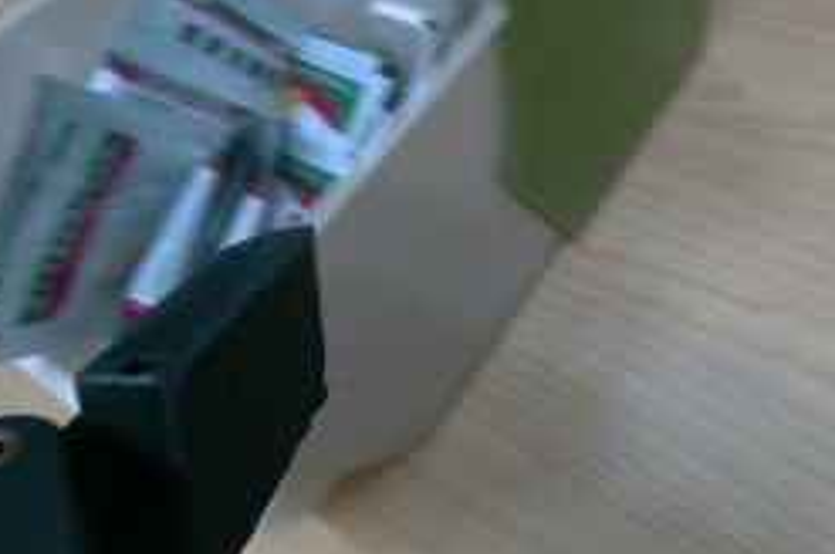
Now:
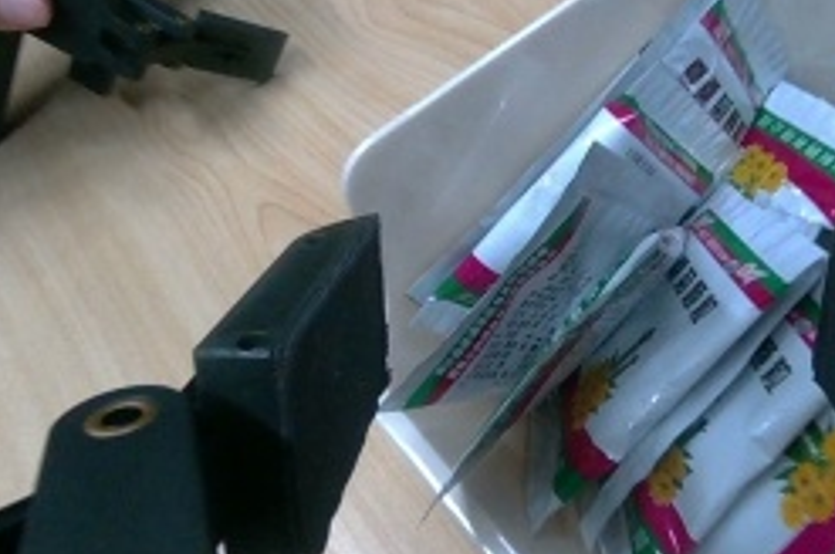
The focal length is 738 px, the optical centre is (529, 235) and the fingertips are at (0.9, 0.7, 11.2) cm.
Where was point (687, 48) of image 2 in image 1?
[173, 16]
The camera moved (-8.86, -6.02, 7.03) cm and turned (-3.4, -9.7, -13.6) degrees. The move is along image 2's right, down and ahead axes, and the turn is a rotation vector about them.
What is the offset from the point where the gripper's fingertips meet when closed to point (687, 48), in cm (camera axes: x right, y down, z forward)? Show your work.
Match in image 1: (173, 16)
Lens distortion: small
Corrected for the turn = (173, 16) rotated by (3.4, 9.7, 13.6) degrees = (372, -79)
Shift in x = 372 − 687 = -315 px
Pixels from centre = 372 − 529 = -157 px
Depth = (focal length × move right − pixels from centre × move ahead) / shift = (738 × (-8.86) − (-157) × 7.03) / (-315) = (-6538.68 − (-1103.71)) / (-315) = -5434.97 / (-315) = 17.3 cm
Right of the camera = (x − centre x) × depth / focal length = (687 − 529) × 17.3 / 738 = 3.7 cm
Down from the camera = (y − centre y) × depth / focal length = (48 − 235) × 17.3 / 738 = -4.4 cm
From the fingertips = (right, down, depth) − fingertips = (3.7, -4.4, 17.3) − (0.9, 0.7, 11.2) = (2.8, -5.1, 6.1) cm
Is that point where the fingertips would close? no
